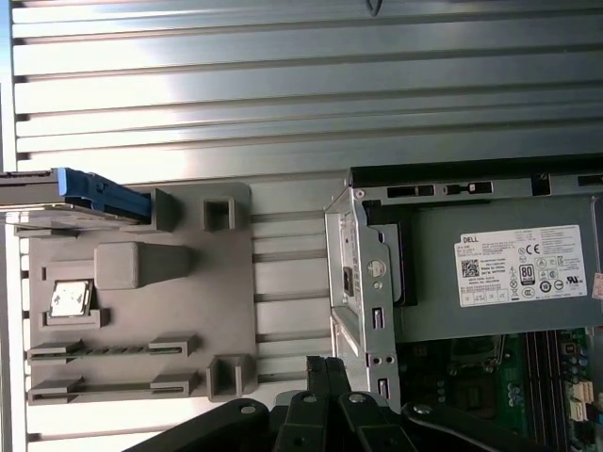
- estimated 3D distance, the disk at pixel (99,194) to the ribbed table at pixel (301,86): 22.8 cm.
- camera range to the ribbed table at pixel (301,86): 38.1 cm.
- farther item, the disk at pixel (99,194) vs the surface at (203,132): The surface at (203,132).
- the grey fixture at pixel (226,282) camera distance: 36.7 cm.
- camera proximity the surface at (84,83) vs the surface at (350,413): The surface at (350,413).
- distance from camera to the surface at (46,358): 33.6 cm.
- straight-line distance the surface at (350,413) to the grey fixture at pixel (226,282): 27.9 cm.
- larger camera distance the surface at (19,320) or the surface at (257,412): The surface at (19,320).
